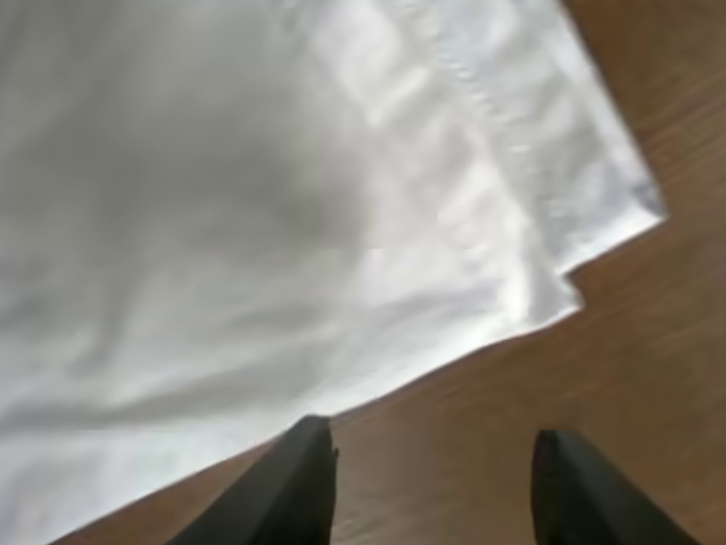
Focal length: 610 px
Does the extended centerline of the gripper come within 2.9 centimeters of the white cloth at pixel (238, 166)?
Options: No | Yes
No
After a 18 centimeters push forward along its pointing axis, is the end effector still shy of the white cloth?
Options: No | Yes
No
